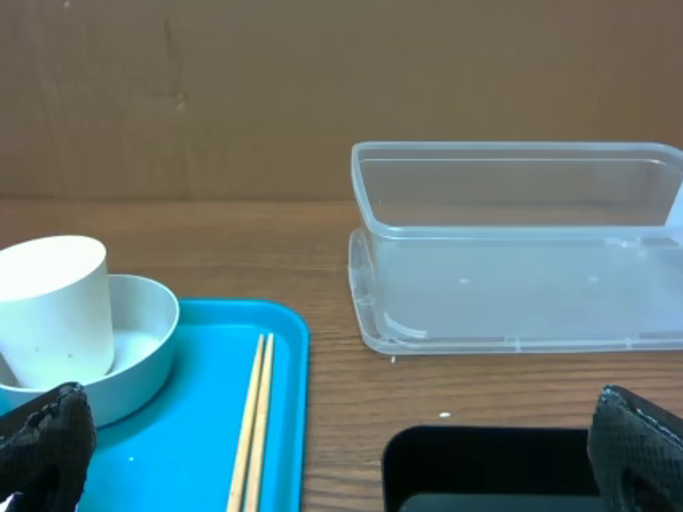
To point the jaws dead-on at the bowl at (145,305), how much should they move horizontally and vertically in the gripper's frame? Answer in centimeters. left by 14.3 cm, then down by 14.2 cm
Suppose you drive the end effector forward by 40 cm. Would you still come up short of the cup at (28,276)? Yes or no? no
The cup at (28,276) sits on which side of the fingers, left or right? left
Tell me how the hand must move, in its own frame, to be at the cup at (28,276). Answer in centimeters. left by 19.9 cm, then down by 9.8 cm, then forward by 21.1 cm
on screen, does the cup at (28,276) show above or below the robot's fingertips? above
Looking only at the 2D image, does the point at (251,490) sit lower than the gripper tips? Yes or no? yes
